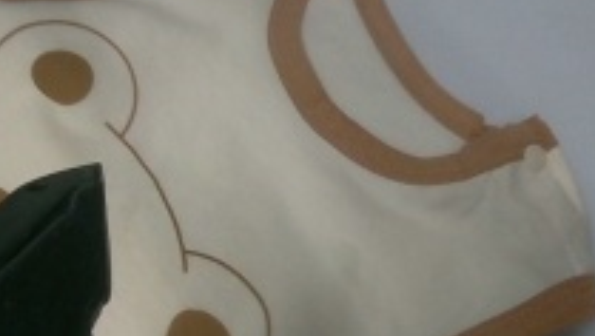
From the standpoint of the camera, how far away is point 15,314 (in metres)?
0.068

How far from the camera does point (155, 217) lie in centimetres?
20.4

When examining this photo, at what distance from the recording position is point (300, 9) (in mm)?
247

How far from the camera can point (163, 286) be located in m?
0.190

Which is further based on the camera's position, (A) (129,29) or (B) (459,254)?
(A) (129,29)

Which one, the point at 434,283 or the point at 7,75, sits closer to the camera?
the point at 434,283

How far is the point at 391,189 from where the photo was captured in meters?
0.208

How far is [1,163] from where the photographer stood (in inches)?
8.25

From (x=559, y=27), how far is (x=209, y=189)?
5.82 inches

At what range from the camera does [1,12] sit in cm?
23.4

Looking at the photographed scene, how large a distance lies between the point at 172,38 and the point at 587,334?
7.02 inches

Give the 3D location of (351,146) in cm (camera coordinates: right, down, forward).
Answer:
(1.9, -0.8, 21.6)

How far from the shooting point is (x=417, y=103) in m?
0.224

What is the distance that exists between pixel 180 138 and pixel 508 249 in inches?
4.60

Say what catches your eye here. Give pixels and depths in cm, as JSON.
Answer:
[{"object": "bodysuit", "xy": [183, 195], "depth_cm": 20.9}]

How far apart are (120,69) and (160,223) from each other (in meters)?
0.067

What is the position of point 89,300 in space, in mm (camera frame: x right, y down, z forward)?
(-29, 18, 86)
